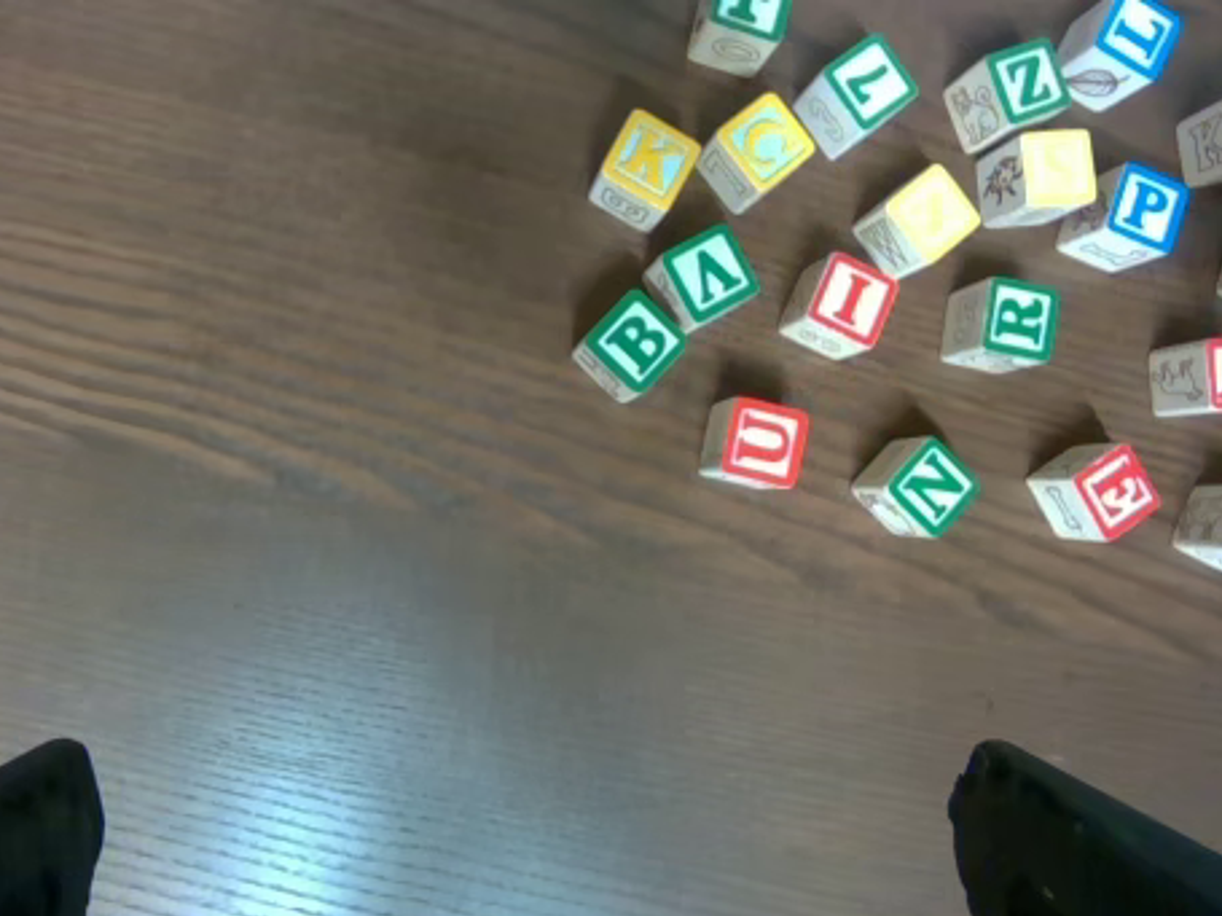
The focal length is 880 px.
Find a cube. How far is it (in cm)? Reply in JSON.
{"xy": [653, 157], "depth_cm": 33.3}
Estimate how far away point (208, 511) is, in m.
0.344
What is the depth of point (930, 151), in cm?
37.4
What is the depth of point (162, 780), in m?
0.340
